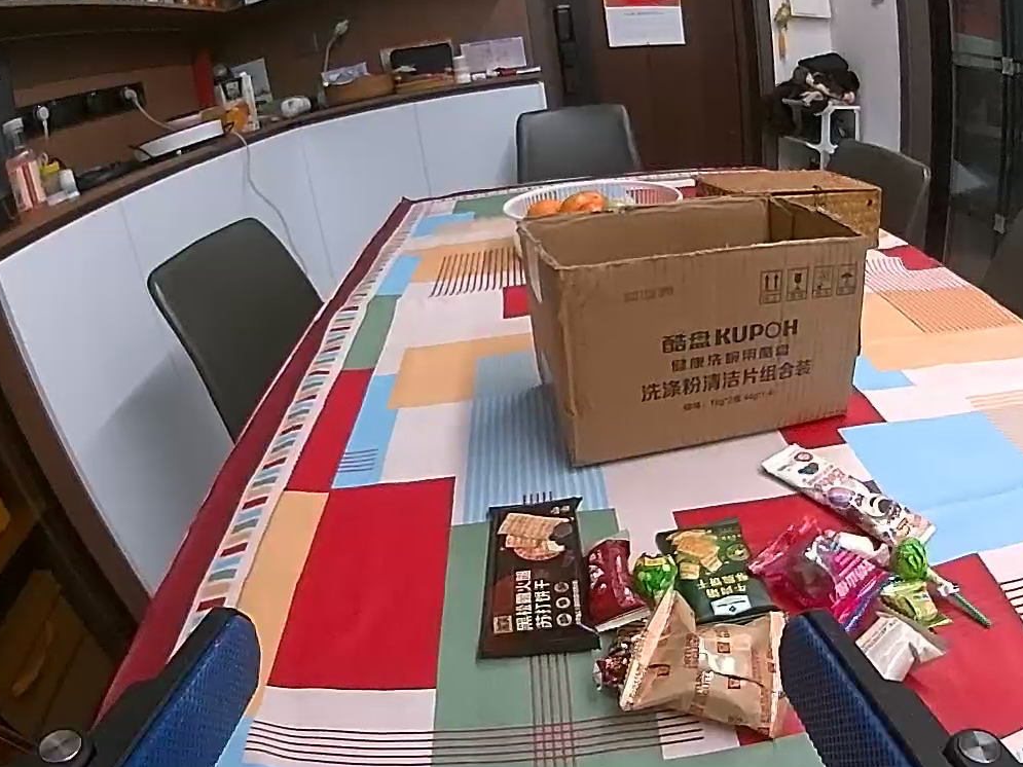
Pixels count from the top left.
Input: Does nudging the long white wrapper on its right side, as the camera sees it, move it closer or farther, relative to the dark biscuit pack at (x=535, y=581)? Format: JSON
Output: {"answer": "closer"}
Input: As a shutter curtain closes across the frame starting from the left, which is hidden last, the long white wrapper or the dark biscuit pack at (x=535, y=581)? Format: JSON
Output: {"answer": "the long white wrapper"}
